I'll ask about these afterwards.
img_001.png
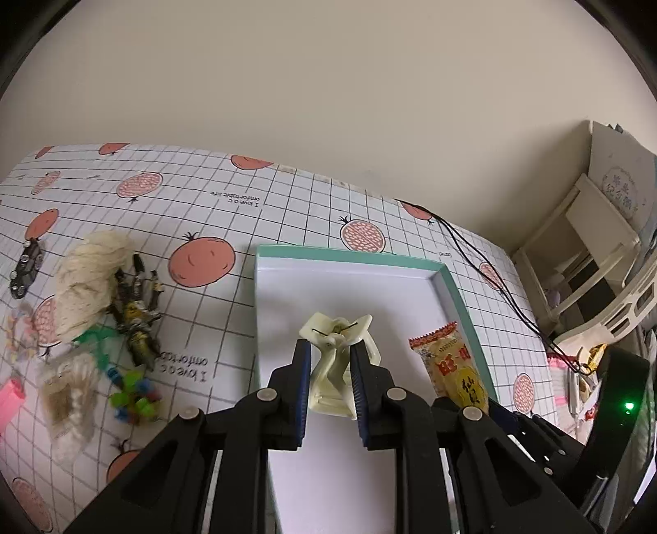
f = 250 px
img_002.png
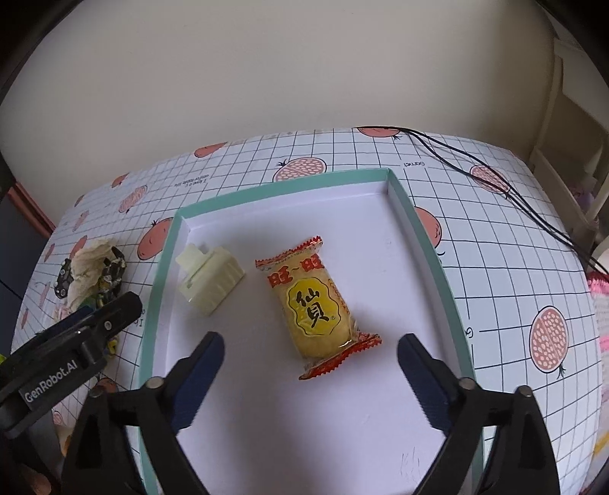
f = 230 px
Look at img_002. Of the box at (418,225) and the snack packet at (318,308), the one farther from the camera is the box.
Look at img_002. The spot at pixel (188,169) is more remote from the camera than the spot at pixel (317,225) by 11.8 cm.
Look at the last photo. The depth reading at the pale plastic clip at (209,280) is 16.6 cm.
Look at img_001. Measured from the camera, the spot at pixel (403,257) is 27.9 cm away.
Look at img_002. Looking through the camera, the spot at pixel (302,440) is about 12.5 cm away.
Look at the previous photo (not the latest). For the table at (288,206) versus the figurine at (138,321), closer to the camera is the figurine.
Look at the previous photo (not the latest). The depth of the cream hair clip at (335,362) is 12.3 cm.
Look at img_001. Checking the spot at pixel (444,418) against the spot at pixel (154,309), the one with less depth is the spot at pixel (444,418).
